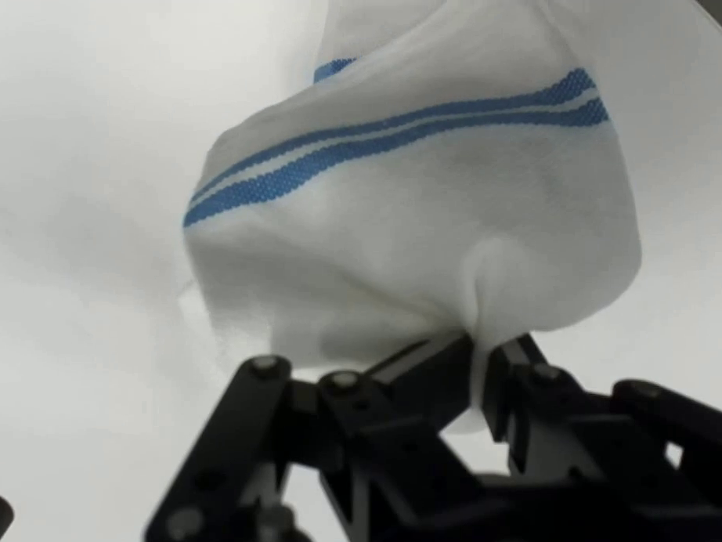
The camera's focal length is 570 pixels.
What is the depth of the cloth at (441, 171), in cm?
16.5
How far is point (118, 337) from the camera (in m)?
0.415
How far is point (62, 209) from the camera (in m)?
0.373
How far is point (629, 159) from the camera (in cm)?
33.9
